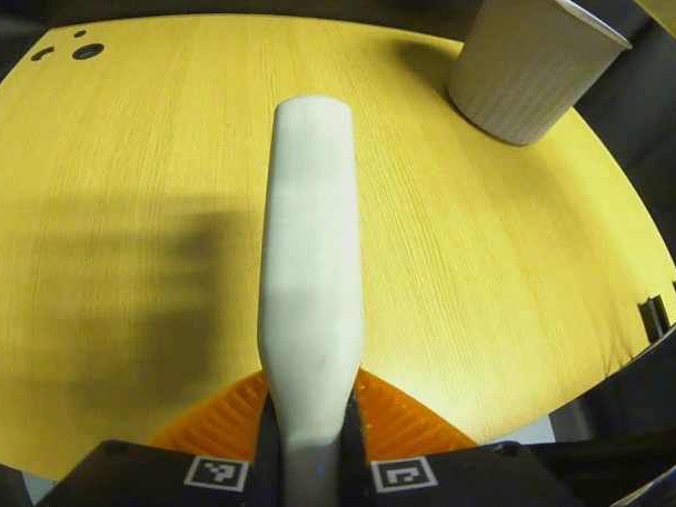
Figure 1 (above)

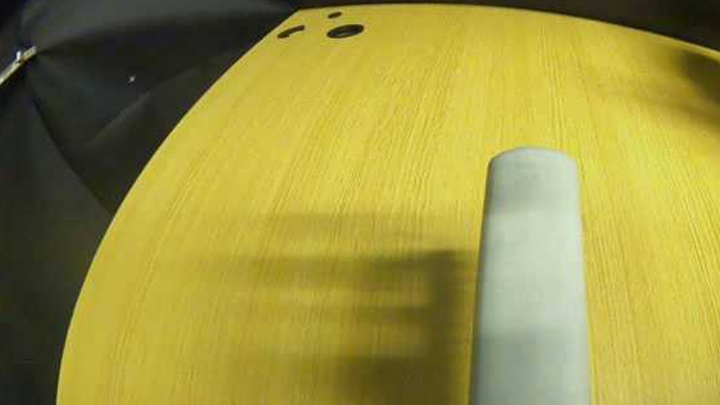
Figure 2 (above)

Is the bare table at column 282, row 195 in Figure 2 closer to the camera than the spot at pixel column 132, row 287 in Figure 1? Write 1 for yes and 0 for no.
0

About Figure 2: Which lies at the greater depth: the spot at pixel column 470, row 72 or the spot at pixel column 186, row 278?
The spot at pixel column 470, row 72.

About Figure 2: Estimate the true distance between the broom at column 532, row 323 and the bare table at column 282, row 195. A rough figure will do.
0.27 metres.

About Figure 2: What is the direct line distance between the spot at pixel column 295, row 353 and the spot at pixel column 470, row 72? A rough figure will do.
0.37 metres.

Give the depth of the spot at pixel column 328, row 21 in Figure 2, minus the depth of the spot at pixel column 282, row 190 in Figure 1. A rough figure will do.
0.49 metres.

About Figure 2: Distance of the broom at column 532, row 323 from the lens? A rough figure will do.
0.10 metres.

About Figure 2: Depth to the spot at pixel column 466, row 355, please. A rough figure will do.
0.22 metres.

